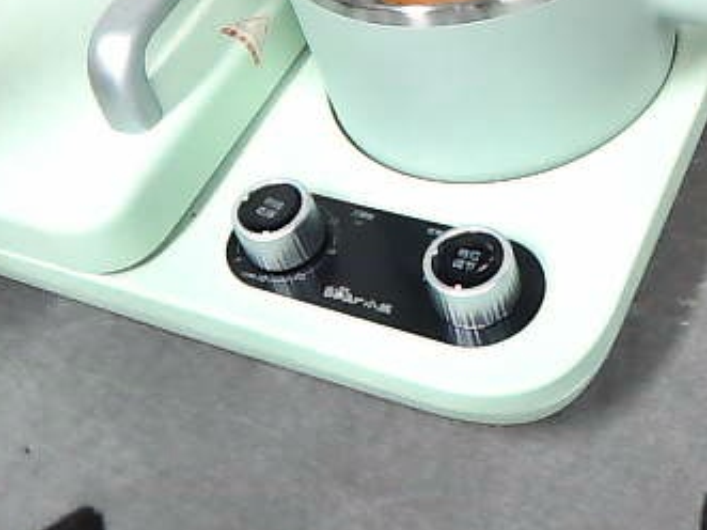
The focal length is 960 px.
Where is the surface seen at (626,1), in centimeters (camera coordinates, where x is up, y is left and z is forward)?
(9.3, -9.6, 33.9)

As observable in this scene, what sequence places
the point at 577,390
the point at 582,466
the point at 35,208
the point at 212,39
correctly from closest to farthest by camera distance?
the point at 577,390 < the point at 582,466 < the point at 35,208 < the point at 212,39

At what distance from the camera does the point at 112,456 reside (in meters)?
0.418

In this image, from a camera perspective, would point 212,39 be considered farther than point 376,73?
Yes

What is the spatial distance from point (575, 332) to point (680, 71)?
13.5 centimetres

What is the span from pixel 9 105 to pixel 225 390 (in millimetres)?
158

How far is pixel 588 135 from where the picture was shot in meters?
0.376

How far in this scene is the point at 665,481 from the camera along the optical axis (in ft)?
1.142

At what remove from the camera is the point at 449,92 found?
35.3 centimetres

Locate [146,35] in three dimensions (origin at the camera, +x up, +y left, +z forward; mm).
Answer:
(92, 82, 394)

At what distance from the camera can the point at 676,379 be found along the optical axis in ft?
1.223

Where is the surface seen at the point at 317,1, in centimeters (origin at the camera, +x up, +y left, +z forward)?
(9.5, 1.3, 35.1)

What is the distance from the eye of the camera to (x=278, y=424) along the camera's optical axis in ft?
1.333

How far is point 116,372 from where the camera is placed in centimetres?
44.7

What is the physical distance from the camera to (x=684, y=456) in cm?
35.2

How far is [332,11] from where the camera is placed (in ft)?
1.143

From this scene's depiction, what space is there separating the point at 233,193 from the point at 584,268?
15.6 cm

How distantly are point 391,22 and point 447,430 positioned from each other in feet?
0.525

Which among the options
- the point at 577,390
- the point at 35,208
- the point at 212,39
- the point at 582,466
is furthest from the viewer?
the point at 212,39

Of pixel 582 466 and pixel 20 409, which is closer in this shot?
pixel 582 466

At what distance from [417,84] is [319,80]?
105mm

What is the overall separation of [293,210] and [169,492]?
129 mm

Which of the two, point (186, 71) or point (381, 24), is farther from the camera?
point (186, 71)
